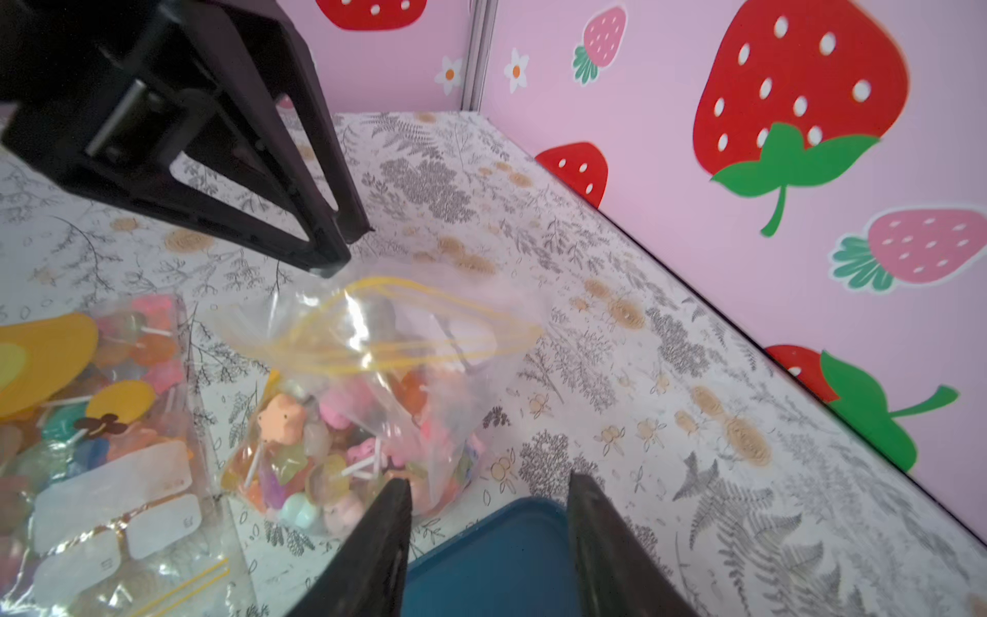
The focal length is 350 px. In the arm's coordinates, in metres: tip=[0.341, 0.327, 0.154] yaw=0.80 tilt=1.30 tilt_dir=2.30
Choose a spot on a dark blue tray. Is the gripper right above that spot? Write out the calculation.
Dark blue tray: pixel (501, 570)
Going straight down, the gripper lands at: (430, 598)
Offset right in the picture: about 0.040 m
Offset up in the picture: about 0.014 m
Picture right, in the arm's axes = (cos(yaw), sin(yaw)) = (cos(0.80), sin(0.80)) = (0.697, 0.717)
Picture up, in the arm's axes = (-sin(yaw), cos(yaw)) = (-0.717, 0.697)
Move = offset right * picture right + offset up * picture up = 0.040 * (0.697, 0.717) + 0.014 * (-0.717, 0.697) = (0.018, 0.038) m
New position = tip + move = (0.341, 0.327) + (0.018, 0.038) = (0.359, 0.365) m
Length of the move = sqrt(0.018^2 + 0.038^2) = 0.042 m
Lined up (within 0.02 m)? 0.042 >= 0.02, so no
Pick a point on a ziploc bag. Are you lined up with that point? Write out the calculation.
Ziploc bag: pixel (118, 536)
Going straight down, the gripper lands at: (430, 598)
Offset right in the picture: about -0.155 m
Offset up in the picture: about 0.016 m
Picture right, in the arm's axes = (cos(yaw), sin(yaw)) = (cos(0.80), sin(0.80)) = (0.697, 0.717)
Picture up, in the arm's axes = (-sin(yaw), cos(yaw)) = (-0.717, 0.697)
Move = offset right * picture right + offset up * picture up = -0.155 * (0.697, 0.717) + 0.016 * (-0.717, 0.697) = (-0.120, -0.100) m
New position = tip + move = (0.341, 0.327) + (-0.120, -0.100) = (0.221, 0.227) m
Length of the move = sqrt((-0.120)^2 + (-0.100)^2) = 0.156 m
Lined up (within 0.02 m)? 0.156 >= 0.02, so no
